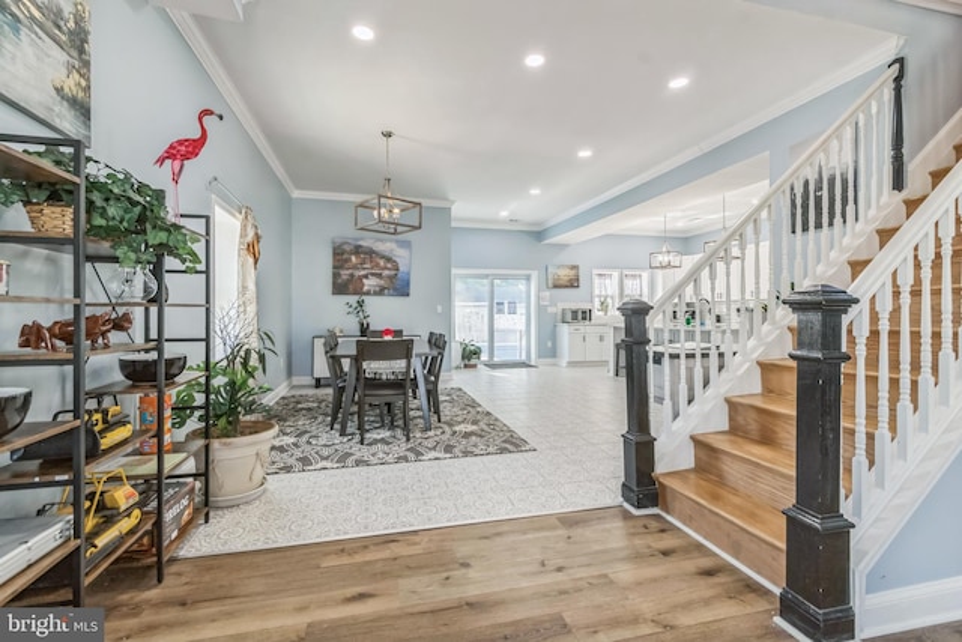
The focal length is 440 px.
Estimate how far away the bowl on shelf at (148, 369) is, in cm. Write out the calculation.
Edge pixels: (118, 367), (186, 365)
Actual size ≈ 26.9 cm
Size in pixels = √((186 − 118)² + (367 − 365)²) = 68 px
Distance = focal length × actual size / size in pixels = 440 × 26.9 / 68 = 174.1 cm
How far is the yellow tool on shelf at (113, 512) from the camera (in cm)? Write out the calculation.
Edge pixels: (99, 473), (100, 550)
Actual size ≈ 28.1 cm
Size in pixels = √((100 − 99)² + (550 − 473)²) = 77 px
Distance = focal length × actual size / size in pixels = 440 × 28.1 / 77 = 160.6 cm
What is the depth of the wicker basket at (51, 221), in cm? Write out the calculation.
Edge pixels: (27, 219), (73, 219)
Actual size ≈ 12.9 cm
Size in pixels = 73 − 27 = 46 px
Distance = focal length × actual size / size in pixels = 440 × 12.9 / 46 = 123.4 cm
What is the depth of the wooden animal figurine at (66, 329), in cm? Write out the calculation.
Edge pixels: (19, 335), (132, 327)
Actual size ≈ 34.5 cm
Size in pixels = √((132 − 19)² + (335 − 327)²) = 113 px
Distance = focal length × actual size / size in pixels = 440 × 34.5 / 113 = 134.3 cm
